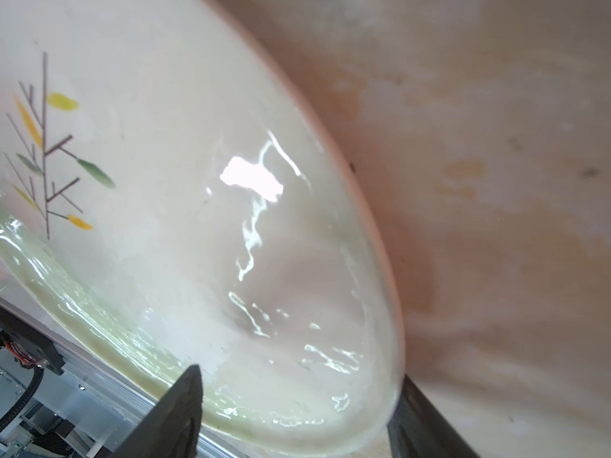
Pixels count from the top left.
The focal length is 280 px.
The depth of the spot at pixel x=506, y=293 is 0.068 m.
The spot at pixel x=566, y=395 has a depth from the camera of 0.079 m.
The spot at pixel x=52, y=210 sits 0.104 m from the camera.
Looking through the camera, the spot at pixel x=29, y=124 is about 0.078 m away.
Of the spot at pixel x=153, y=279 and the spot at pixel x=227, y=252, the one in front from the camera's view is the spot at pixel x=227, y=252.
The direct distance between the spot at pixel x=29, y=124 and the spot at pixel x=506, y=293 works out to 0.139 m.
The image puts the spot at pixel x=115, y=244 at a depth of 0.101 m.
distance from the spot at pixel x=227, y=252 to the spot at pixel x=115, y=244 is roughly 0.053 m
